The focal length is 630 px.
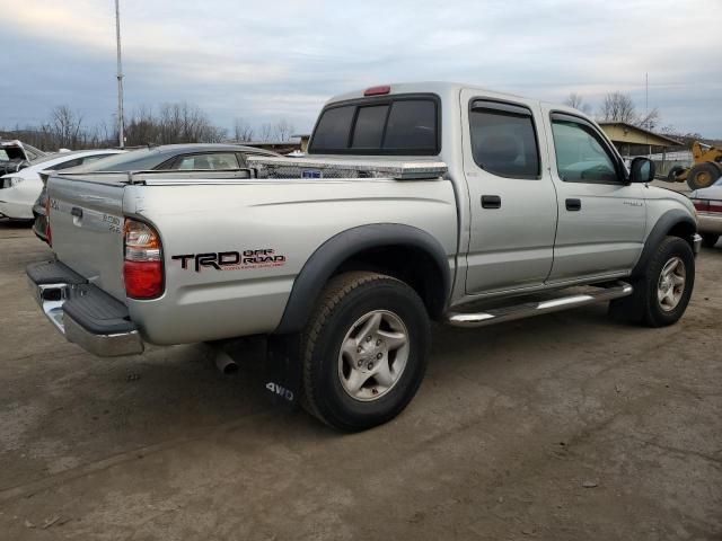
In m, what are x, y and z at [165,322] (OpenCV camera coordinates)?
(-0.89, 0.24, 2.87)

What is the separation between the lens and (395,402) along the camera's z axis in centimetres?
373

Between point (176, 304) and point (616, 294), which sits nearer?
point (176, 304)

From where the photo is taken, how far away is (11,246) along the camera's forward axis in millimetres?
10055

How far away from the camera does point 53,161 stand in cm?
1062

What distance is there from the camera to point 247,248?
9.82 feet

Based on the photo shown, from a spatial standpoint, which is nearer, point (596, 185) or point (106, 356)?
point (106, 356)

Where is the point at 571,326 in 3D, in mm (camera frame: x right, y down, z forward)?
(2008, 533, 5996)

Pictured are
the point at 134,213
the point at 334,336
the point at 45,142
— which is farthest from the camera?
the point at 45,142

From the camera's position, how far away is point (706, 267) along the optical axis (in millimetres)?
9438

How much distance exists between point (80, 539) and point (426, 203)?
246cm

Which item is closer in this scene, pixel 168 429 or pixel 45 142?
pixel 168 429

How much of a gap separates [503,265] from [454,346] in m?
1.22

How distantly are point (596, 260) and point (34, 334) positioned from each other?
479cm

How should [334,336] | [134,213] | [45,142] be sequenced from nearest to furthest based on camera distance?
[134,213] → [334,336] → [45,142]

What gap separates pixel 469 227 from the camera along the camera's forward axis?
3975mm

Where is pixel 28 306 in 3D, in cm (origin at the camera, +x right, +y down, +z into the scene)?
(-337, 36, 638)

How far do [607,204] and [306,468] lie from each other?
10.8ft

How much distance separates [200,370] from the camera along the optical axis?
4645mm

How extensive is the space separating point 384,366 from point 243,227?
4.12ft

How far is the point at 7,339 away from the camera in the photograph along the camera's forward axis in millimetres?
5301

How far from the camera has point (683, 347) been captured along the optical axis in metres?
5.32

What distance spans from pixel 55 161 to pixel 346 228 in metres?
8.87
